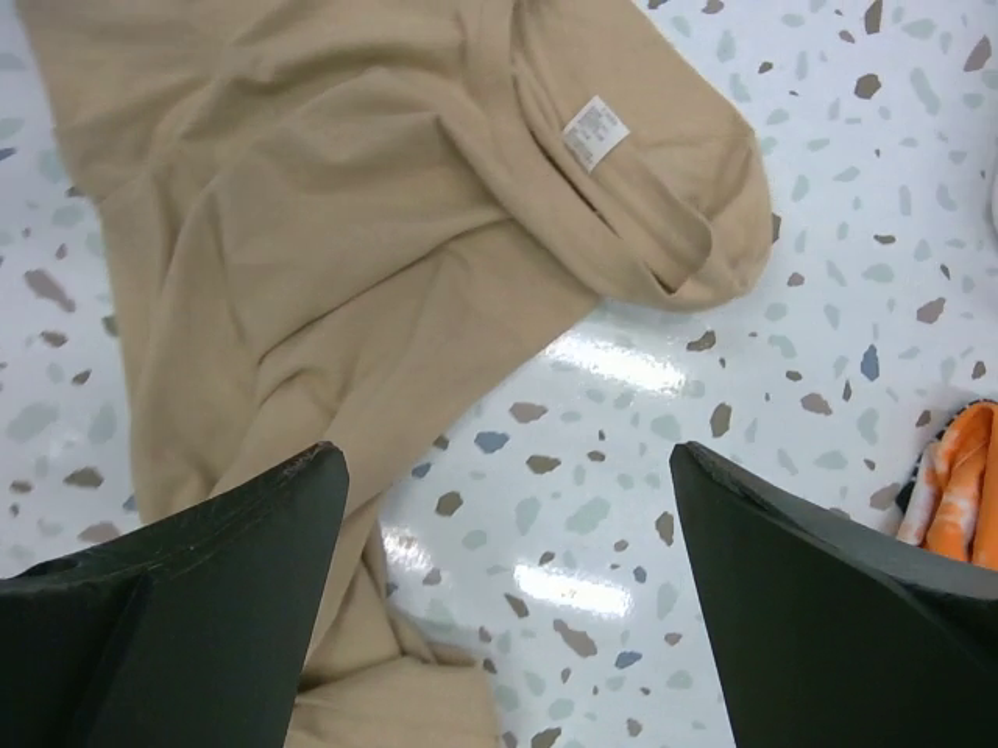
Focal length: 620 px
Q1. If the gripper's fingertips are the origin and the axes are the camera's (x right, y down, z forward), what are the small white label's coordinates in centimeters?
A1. (4.8, -15.8, 19.0)

